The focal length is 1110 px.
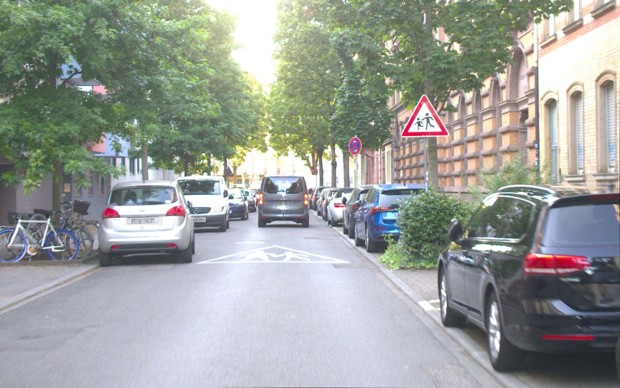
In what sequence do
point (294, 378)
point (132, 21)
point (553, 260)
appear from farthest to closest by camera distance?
point (132, 21)
point (294, 378)
point (553, 260)

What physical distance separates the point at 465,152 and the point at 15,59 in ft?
80.2

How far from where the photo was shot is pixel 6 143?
2293 cm

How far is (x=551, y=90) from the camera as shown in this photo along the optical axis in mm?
27961

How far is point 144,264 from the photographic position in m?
22.1

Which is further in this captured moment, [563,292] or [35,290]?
[35,290]

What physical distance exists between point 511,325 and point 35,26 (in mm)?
13345

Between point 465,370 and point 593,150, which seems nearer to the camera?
point 465,370

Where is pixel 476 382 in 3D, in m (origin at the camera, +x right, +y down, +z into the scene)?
(1.33, 1.50, 8.70)

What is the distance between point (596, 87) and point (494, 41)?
577 centimetres

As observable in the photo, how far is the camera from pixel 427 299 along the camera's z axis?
1470 cm

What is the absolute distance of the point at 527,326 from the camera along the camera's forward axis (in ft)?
25.6

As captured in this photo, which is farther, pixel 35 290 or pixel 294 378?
pixel 35 290

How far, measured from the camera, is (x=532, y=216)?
8828 millimetres

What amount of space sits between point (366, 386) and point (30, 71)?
13.9 m

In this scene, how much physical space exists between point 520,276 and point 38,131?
47.9 feet

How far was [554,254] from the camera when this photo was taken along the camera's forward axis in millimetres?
7913

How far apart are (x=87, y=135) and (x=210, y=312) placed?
29.3ft

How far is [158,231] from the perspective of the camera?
20.8 metres

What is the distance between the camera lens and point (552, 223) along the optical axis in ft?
25.8

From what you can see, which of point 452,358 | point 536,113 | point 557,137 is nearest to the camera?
point 452,358

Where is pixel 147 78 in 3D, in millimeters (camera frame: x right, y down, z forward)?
(-3352, -2312, 23118)

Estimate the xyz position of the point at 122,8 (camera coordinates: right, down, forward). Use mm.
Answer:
(-3488, -3396, 20821)
